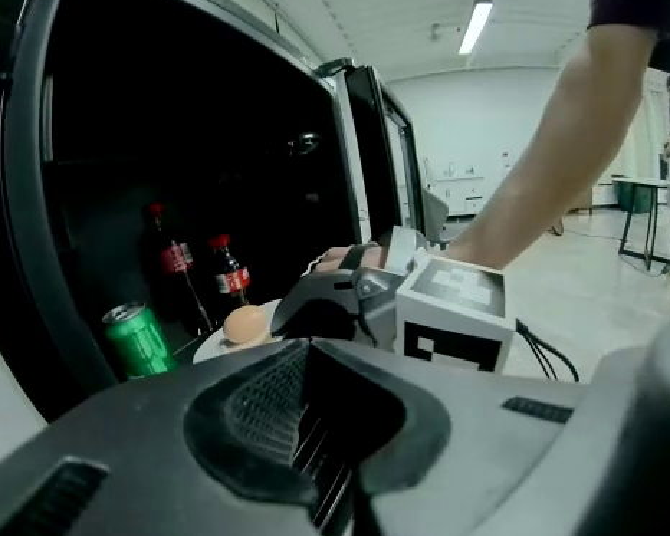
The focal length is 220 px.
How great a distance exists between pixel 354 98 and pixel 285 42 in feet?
0.460

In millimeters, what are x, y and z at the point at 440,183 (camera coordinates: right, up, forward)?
(1920, 1452, 3530)

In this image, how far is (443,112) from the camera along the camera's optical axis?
3.232m

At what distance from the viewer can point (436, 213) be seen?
1.433 meters

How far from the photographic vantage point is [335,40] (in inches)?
73.47

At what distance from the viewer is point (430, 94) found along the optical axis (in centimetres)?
315.3

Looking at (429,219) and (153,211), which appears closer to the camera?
(153,211)

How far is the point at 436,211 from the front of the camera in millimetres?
1427

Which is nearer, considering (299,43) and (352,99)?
(352,99)

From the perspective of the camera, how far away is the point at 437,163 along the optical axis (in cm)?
361.7

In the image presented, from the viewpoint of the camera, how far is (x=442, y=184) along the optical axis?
139.01 inches

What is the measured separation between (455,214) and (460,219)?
0.147m

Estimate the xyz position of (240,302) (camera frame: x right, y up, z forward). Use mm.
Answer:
(-199, -78, 441)

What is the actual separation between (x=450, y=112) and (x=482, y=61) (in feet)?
4.003

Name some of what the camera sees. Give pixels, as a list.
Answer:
- egg (243, 324)

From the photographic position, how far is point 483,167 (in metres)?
3.398

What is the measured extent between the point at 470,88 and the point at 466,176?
1.720 metres
